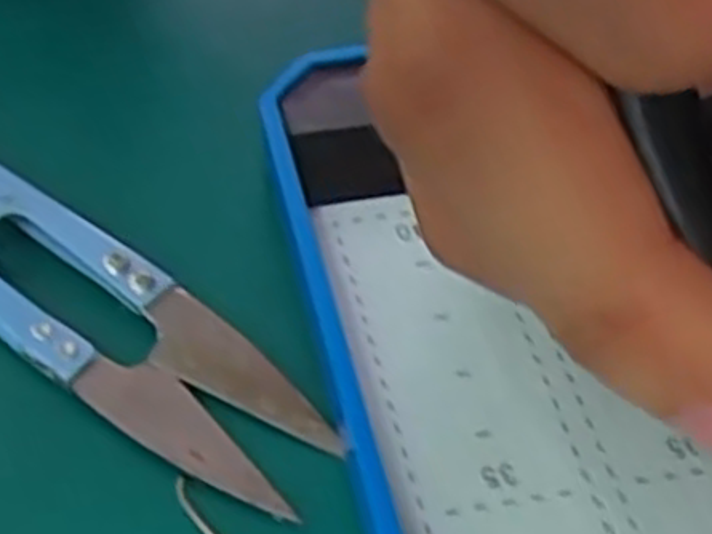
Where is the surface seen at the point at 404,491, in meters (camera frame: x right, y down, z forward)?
(0.006, 0.029, 0.142)

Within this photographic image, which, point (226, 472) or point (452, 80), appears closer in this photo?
point (452, 80)

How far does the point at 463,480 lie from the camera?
14.4 centimetres

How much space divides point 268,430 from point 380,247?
0.113 feet

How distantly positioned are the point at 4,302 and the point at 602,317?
0.089 metres

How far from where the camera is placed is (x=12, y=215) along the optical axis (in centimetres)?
16.6

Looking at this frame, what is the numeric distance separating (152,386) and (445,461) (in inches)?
1.62

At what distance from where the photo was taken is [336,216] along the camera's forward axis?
0.171m

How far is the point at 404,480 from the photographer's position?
143 millimetres

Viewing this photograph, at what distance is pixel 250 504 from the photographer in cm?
14.3

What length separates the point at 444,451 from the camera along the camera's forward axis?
14.6 centimetres

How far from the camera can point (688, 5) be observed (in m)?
0.095

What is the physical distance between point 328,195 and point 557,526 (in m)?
0.061

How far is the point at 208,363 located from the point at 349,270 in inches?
1.00

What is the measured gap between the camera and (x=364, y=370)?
0.507ft

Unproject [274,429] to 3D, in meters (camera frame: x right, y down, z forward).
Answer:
(-0.011, 0.022, 0.151)

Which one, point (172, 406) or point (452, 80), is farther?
point (172, 406)

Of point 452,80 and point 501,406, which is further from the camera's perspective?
point 501,406

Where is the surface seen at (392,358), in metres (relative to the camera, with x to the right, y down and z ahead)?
(0.005, 0.013, 0.155)

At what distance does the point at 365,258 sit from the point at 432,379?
2.3cm

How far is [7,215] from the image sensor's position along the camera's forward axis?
0.542 feet
